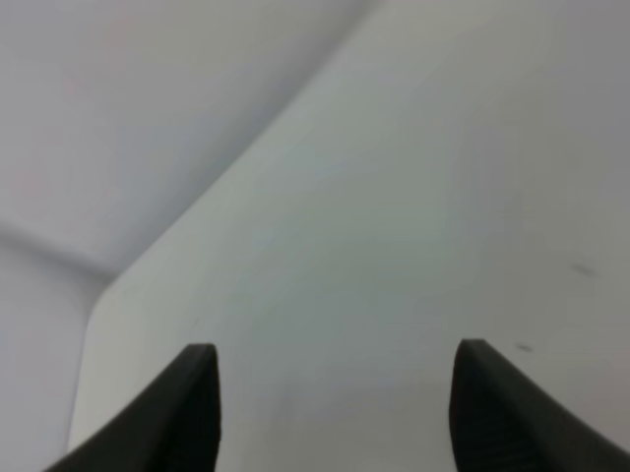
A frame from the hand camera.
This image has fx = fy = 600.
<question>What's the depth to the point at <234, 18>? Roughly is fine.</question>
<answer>44cm</answer>
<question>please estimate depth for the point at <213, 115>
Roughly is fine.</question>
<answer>51cm</answer>
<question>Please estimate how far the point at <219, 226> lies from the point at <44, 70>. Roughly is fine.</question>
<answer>18cm</answer>
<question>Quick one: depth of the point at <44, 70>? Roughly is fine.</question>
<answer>47cm</answer>
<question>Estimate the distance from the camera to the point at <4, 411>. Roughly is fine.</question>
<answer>63cm</answer>
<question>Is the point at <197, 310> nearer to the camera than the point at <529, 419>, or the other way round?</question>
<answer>the point at <529, 419></answer>
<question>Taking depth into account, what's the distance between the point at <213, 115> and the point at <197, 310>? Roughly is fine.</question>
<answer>18cm</answer>
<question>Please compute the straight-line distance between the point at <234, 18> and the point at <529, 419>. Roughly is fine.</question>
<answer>40cm</answer>
